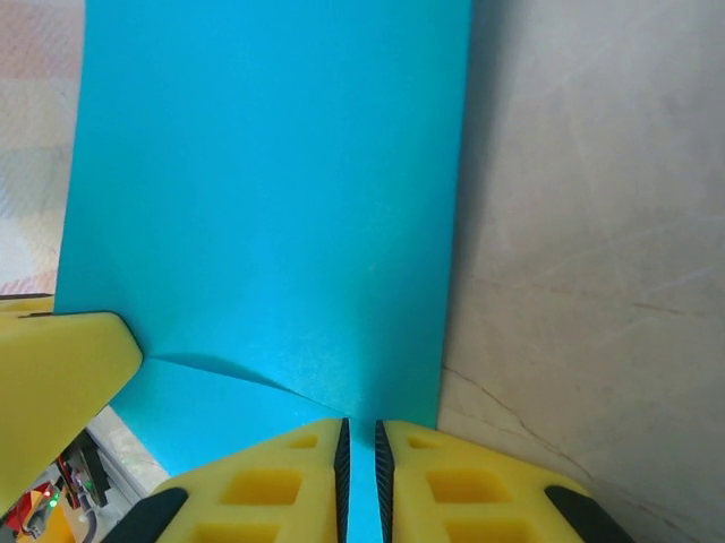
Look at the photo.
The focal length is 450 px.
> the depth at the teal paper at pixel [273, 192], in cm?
Approximately 8.6 centimetres
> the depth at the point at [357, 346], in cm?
Approximately 8.6 centimetres
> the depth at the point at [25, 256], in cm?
Approximately 28.7 centimetres
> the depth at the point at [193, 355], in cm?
Approximately 11.9 centimetres
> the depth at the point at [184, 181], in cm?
Approximately 9.9 centimetres
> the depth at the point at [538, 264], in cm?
Approximately 5.9 centimetres
